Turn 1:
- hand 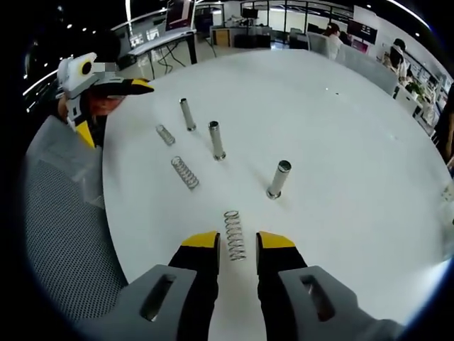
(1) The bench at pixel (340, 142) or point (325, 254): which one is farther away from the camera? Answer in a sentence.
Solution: Of the pair the bench at pixel (340, 142) and point (325, 254), the one farther out is the bench at pixel (340, 142).
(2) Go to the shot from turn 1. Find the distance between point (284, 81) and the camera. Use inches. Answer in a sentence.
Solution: Point (284, 81) lies at roughly 13.7 in from the camera.
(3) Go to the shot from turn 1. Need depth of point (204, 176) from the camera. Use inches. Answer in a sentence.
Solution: Along the camera's viewing axis, point (204, 176) is 7.4 in out.
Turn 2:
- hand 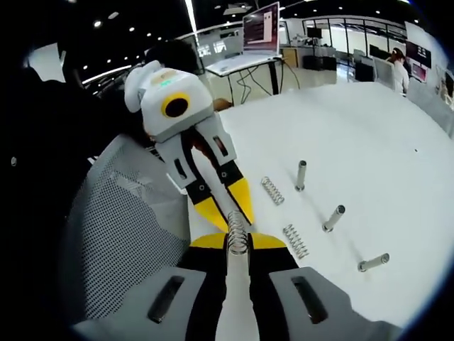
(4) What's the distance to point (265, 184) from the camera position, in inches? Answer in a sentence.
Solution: The z-distance from the camera to point (265, 184) is 10.1 in.
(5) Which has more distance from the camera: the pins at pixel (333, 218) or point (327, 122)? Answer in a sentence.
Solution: Between point (327, 122) and the pins at pixel (333, 218), the more distant from the lens is point (327, 122).
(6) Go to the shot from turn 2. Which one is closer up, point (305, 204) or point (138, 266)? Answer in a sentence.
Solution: In the comparison between point (305, 204) and point (138, 266), the closer to the camera is point (138, 266).
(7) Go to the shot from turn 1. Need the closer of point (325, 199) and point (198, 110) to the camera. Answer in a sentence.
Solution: Point (325, 199) and point (198, 110) differ in depth, and the closer of them is point (325, 199).
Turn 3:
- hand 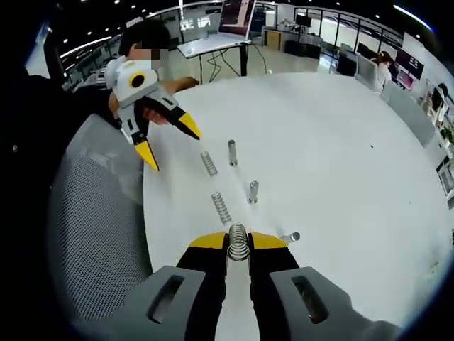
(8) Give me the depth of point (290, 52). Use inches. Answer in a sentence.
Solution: The estimated depth of point (290, 52) from the camera is 126.0 in.
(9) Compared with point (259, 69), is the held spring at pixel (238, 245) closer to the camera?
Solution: Yes.
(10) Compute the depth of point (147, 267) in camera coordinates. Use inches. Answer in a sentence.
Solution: The image puts point (147, 267) at a depth of 7.9 in.
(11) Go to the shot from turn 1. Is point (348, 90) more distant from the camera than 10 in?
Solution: Yes.
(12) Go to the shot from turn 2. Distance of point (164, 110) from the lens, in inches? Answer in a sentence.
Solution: The scene depth at point (164, 110) is 4.5 in.
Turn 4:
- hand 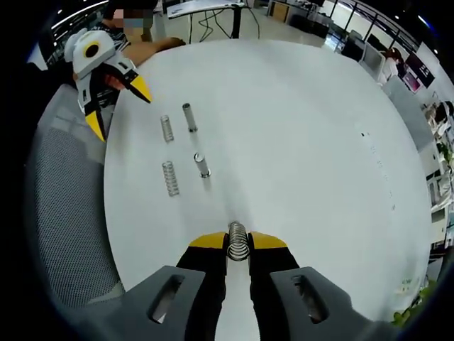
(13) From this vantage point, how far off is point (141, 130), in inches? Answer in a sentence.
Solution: The distance from the camera to point (141, 130) is 9.6 in.
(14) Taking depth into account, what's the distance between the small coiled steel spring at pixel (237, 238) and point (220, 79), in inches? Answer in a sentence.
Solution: Taking depth into account, the small coiled steel spring at pixel (237, 238) and point (220, 79) are 12.6 in apart.
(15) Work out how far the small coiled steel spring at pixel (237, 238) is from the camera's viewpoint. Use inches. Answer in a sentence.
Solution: From the lens, the small coiled steel spring at pixel (237, 238) is about 4.4 in away.
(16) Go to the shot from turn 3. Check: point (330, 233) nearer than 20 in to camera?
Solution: Yes.
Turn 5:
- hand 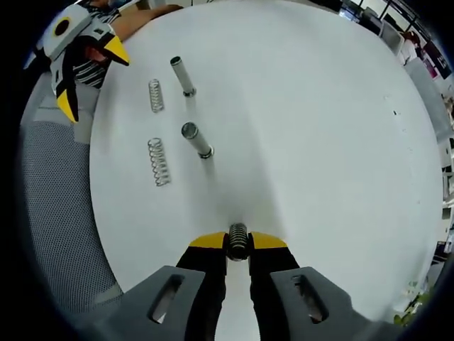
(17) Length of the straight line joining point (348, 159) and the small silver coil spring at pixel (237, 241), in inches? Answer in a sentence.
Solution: The small silver coil spring at pixel (237, 241) lies at a distance from point (348, 159) of about 6.1 in.
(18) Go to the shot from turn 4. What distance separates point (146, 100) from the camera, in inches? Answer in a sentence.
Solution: Looking through the camera, point (146, 100) is about 7.0 in away.
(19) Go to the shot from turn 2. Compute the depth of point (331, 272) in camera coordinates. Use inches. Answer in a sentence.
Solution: The distance from the camera to point (331, 272) comes out to 5.0 in.
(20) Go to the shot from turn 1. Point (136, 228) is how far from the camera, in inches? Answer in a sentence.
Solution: The range from the camera to point (136, 228) is 5.9 in.
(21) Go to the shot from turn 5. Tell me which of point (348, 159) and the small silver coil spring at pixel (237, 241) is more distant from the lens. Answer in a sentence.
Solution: Depth comparison of point (348, 159) and the small silver coil spring at pixel (237, 241): the farther is point (348, 159).
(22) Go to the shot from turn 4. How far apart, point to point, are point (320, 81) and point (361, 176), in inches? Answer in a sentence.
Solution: As the crow flies, point (320, 81) to point (361, 176) is 11.6 in.
